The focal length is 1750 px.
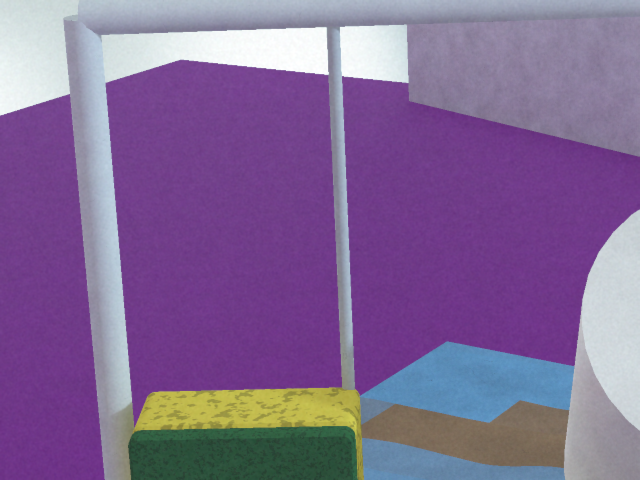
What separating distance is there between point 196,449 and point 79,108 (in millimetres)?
101

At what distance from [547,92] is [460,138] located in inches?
11.68

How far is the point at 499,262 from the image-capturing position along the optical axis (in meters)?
4.199

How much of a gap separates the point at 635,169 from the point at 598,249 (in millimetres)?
729

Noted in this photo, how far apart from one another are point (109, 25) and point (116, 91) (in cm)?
575.5

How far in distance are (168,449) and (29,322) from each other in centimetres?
351.1

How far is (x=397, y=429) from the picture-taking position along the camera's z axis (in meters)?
1.067

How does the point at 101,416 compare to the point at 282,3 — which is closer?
the point at 282,3

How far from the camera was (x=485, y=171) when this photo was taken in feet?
16.312

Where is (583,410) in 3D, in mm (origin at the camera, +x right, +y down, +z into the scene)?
(75, 48, 496)

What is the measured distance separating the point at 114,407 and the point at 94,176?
0.071 meters

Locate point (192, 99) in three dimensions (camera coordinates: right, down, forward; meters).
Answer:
(-0.438, -0.482, 6.007)

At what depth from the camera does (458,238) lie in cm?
439.2

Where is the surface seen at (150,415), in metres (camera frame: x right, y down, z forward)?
(-0.049, 0.051, 0.505)

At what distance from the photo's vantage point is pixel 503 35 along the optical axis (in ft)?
17.709

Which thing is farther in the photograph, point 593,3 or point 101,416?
point 101,416

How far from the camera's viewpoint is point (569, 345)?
12.018 feet

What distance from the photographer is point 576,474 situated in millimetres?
536

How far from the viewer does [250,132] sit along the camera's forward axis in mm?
5528

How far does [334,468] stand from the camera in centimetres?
48.9
